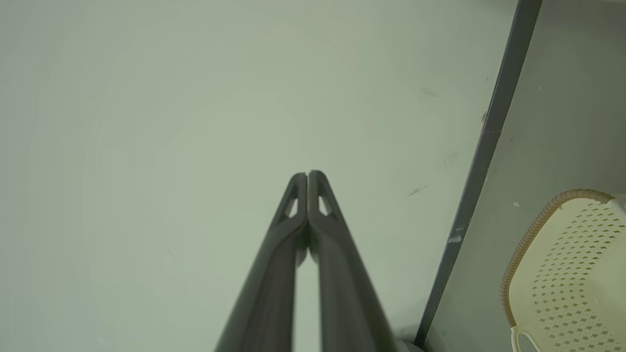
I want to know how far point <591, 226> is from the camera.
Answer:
About 39.0 cm.
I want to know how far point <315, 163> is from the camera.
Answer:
About 62.5 cm.
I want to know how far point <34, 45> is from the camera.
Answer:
About 39.7 cm.
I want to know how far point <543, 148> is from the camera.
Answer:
About 54.2 cm.
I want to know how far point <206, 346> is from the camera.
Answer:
About 103.0 cm.
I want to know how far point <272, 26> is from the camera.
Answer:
About 45.0 cm.
